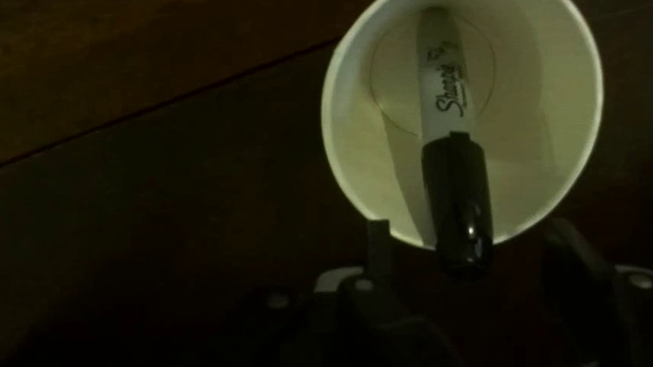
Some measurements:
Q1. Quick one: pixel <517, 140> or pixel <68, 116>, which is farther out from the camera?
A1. pixel <68, 116>

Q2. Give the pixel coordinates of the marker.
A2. <452, 155>

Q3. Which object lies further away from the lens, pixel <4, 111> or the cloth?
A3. Not in the image.

